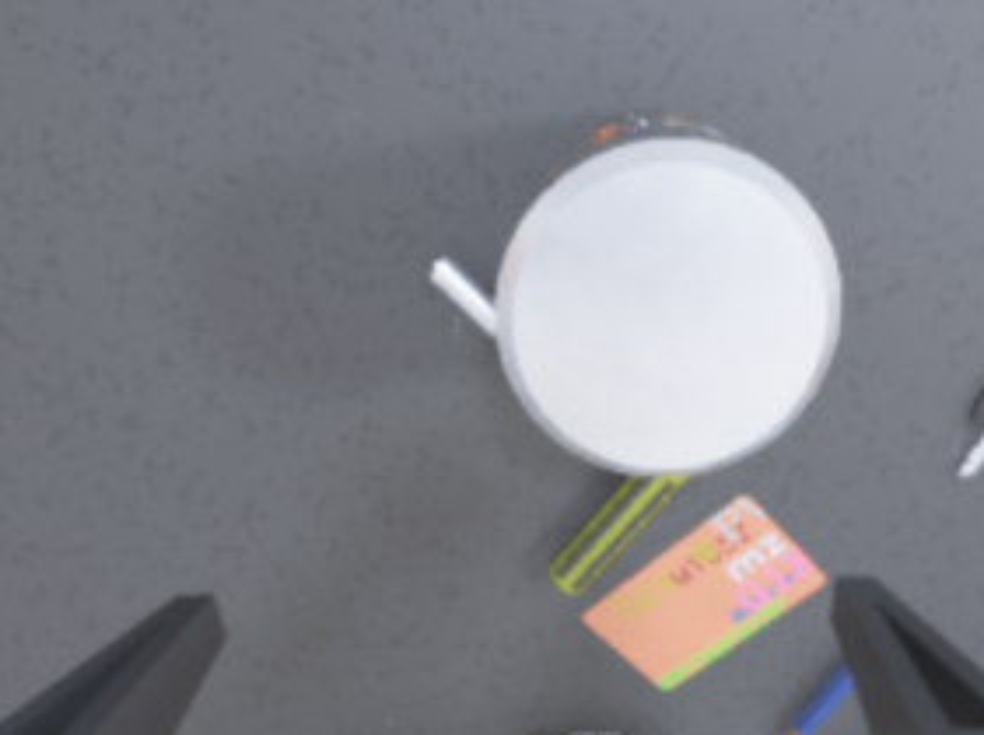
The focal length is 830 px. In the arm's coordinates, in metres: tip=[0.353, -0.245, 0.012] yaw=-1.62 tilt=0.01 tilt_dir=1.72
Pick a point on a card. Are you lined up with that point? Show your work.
Card: at (705, 593)
Where the gripper would land: (562, 356)
Offset right in the picture ~ 0.046 m
Offset up in the picture ~ -0.139 m
Picture right, in the arm's axes = (cos(yaw), sin(yaw)) = (cos(-1.62), sin(-1.62)) = (-0.049, -0.999)
Picture up, in the arm's axes = (-sin(yaw), cos(yaw)) = (0.999, -0.049)
Move = offset right * picture right + offset up * picture up = 0.046 * (-0.049, -0.999) + (-0.139) * (0.999, -0.049) = (-0.141, -0.039) m
New position = tip + move = (0.353, -0.245) + (-0.141, -0.039) = (0.212, -0.284) m
Length of the move = sqrt((-0.141)**2 + (-0.039)**2) = 0.146 m
Lined up (within 0.02 m)? 0.146 >= 0.02, so no
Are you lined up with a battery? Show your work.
Battery: at (467, 292)
Where the gripper would land: (562, 356)
Offset right in the picture ~ -0.037 m
Offset up in the picture ~ -0.011 m, after correcting for the viewing angle (in raw pixels, the point is above the landing spot)
Picture right, in the arm's axes = (cos(yaw), sin(yaw)) = (cos(-1.62), sin(-1.62)) = (-0.049, -0.999)
Picture up, in the arm's axes = (-sin(yaw), cos(yaw)) = (0.999, -0.049)
Move = offset right * picture right + offset up * picture up = -0.037 * (-0.049, -0.999) + (-0.011) * (0.999, -0.049) = (-0.009, 0.038) m
New position = tip + move = (0.353, -0.245) + (-0.009, 0.038) = (0.344, -0.207) m
Length of the move = sqrt((-0.009)**2 + 0.038**2) = 0.039 m
Lined up (within 0.02 m)? 0.039 >= 0.02, so no
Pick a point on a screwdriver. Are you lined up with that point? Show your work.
Screwdriver: at (611, 530)
Where the gripper would land: (562, 356)
Offset right in the picture ~ 0.008 m
Offset up in the picture ~ -0.099 m
Picture right, in the arm's axes = (cos(yaw), sin(yaw)) = (cos(-1.62), sin(-1.62)) = (-0.049, -0.999)
Picture up, in the arm's axes = (-sin(yaw), cos(yaw)) = (0.999, -0.049)
Move = offset right * picture right + offset up * picture up = 0.008 * (-0.049, -0.999) + (-0.099) * (0.999, -0.049) = (-0.099, -0.003) m
New position = tip + move = (0.353, -0.245) + (-0.099, -0.003) = (0.254, -0.248) m
Length of the move = sqrt((-0.099)**2 + (-0.003)**2) = 0.099 m
Lined up (within 0.02 m)? 0.099 >= 0.02, so no
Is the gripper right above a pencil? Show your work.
Pencil: at (817, 708)
Where the gripper would land: (562, 356)
Offset right in the picture ~ 0.094 m
Offset up in the picture ~ -0.195 m
Picture right, in the arm's axes = (cos(yaw), sin(yaw)) = (cos(-1.62), sin(-1.62)) = (-0.049, -0.999)
Picture up, in the arm's axes = (-sin(yaw), cos(yaw)) = (0.999, -0.049)
Move = offset right * picture right + offset up * picture up = 0.094 * (-0.049, -0.999) + (-0.195) * (0.999, -0.049) = (-0.199, -0.084) m
New position = tip + move = (0.353, -0.245) + (-0.199, -0.084) = (0.154, -0.329) m
Length of the move = sqrt((-0.199)**2 + (-0.084)**2) = 0.216 m
Lined up (within 0.02 m)? 0.216 >= 0.02, so no
